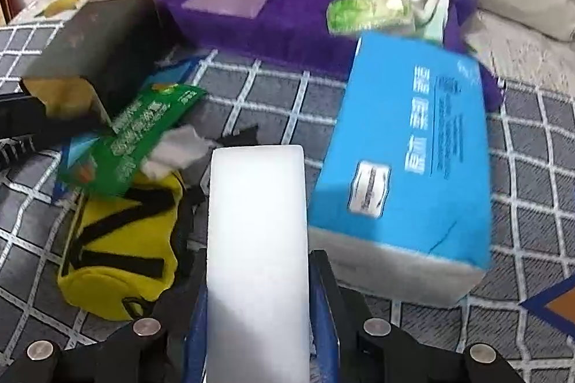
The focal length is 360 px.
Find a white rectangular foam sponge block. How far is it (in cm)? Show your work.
Location: (258, 273)
Edge pixels: (206, 276), (307, 276)
Apparent span = 307 − 206 = 101 px
Actual span ≈ 2.7 cm
Depth = focal length × actual span ÷ apparent span = 360 × 2.7 ÷ 101 = 9.6 cm
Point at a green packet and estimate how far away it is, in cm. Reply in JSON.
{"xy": [139, 135], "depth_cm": 22.1}
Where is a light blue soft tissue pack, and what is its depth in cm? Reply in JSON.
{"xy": [410, 170], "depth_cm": 15.3}
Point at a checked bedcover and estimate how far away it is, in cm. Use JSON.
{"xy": [543, 135], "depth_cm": 22.3}
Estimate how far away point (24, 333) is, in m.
0.169
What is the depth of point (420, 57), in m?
0.200
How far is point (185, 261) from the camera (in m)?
0.183
